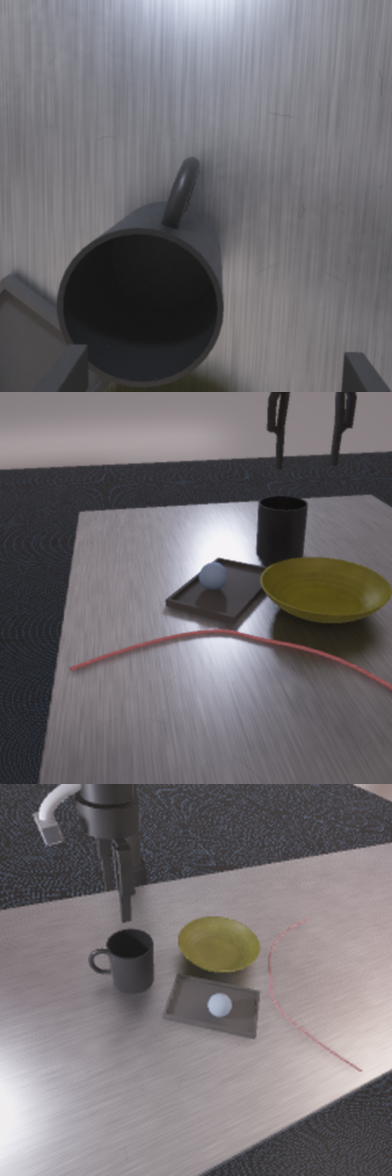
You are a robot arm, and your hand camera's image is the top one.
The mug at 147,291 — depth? approximately 27.8 centimeters
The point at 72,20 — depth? approximately 26.2 centimeters
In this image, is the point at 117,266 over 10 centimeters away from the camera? yes
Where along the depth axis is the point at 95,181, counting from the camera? approximately 27.4 centimeters
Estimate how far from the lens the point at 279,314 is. approximately 27.9 centimeters
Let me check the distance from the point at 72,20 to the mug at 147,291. approximately 19.4 centimeters
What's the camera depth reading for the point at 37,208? approximately 27.9 centimeters
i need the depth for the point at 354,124 approximately 25.9 centimeters
